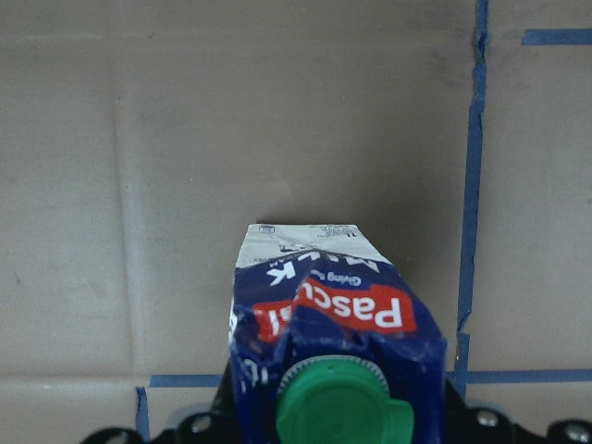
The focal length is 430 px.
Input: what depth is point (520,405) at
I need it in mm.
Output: Depth: 322 millimeters.
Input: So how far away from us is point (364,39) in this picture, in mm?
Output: Looks like 278 millimeters.
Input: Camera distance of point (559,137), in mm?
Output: Approximately 289 millimeters.
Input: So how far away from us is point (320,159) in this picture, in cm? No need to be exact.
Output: Roughly 29 centimeters.
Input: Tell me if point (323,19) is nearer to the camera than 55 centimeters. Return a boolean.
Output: True
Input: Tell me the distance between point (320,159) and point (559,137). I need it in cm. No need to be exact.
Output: 16 centimeters or so.
